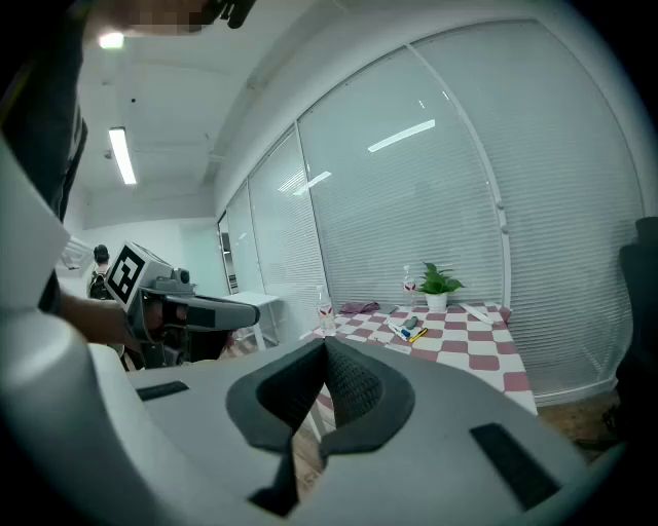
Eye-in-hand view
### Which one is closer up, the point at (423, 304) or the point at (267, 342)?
point at (423, 304)

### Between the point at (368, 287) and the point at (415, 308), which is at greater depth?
point at (368, 287)

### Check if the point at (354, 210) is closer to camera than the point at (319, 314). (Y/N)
N

